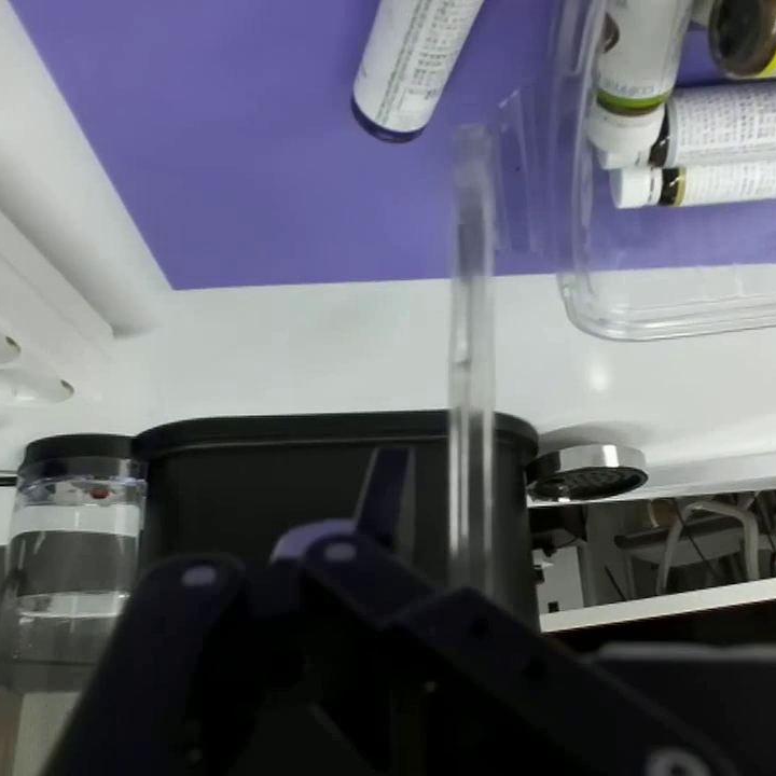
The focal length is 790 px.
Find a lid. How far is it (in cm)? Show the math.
Location: (620, 133)
Edge pixels: (587, 128), (658, 130)
Size in pixels = √((658 − 587)² + (130 − 128)²) = 71 px
Real size ≈ 2.0 cm
Depth = focal length × real size / size in pixels = 790 × 2.0 / 71 = 22.3 cm
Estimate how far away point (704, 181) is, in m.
0.27
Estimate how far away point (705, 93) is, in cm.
24.6
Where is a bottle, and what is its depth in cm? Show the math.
Location: (418, 33)
Edge pixels: (367, 41), (447, 77)
Size in pixels = √((447 − 367)² + (77 − 41)²) = 88 px
Real size ≈ 2.3 cm
Depth = focal length × real size / size in pixels = 790 × 2.3 / 88 = 20.6 cm
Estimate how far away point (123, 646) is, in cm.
9.5
